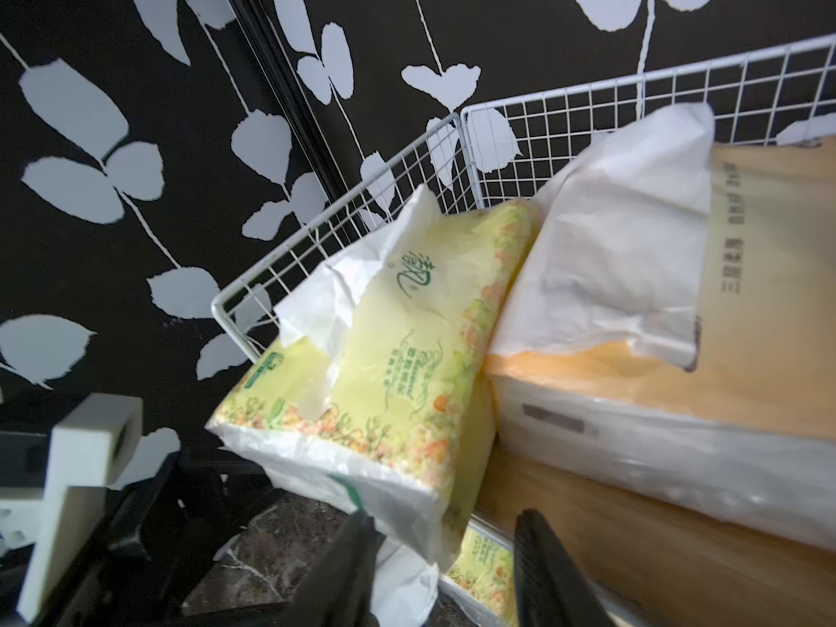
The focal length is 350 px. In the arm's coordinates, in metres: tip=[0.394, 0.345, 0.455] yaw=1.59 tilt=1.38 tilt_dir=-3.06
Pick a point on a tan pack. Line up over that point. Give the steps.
Tan pack: pixel (756, 303)
Going straight down, the gripper lands at: (441, 522)
Offset right in the image ≈ 0.089 m
Offset up in the image ≈ 0.028 m
Image right, in the arm's axes = (cos(yaw), sin(yaw)) = (cos(1.59), sin(1.59)) = (-0.019, 1.000)
Image up, in the arm's axes = (-sin(yaw), cos(yaw)) = (-1.000, -0.019)
Move = offset right · image right + offset up · image up = 0.089 · (-0.019, 1.000) + 0.028 · (-1.000, -0.019) = (-0.030, 0.088) m
Goal = tip + move = (0.394, 0.345) + (-0.030, 0.088) = (0.364, 0.433) m
Distance to move = √((-0.030)² + 0.088²) = 0.093 m
Already lined up (within 0.02 m)? 0.093 ≥ 0.02, so no
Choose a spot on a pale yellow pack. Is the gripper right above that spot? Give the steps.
Pale yellow pack: pixel (404, 368)
Going straight down, the gripper lands at: (441, 522)
Offset right in the image ≈ -0.002 m
Offset up in the image ≈ 0.028 m
Image right, in the arm's axes = (cos(yaw), sin(yaw)) = (cos(1.59), sin(1.59)) = (-0.019, 1.000)
Image up, in the arm's axes = (-sin(yaw), cos(yaw)) = (-1.000, -0.019)
Move = offset right · image right + offset up · image up = -0.002 · (-0.019, 1.000) + 0.028 · (-1.000, -0.019) = (-0.028, -0.003) m
Goal = tip + move = (0.394, 0.345) + (-0.028, -0.003) = (0.366, 0.342) m
Distance to move = √((-0.028)² + (-0.003)²) = 0.028 m
Lined up (within 0.02 m)? 0.028 ≥ 0.02, so no
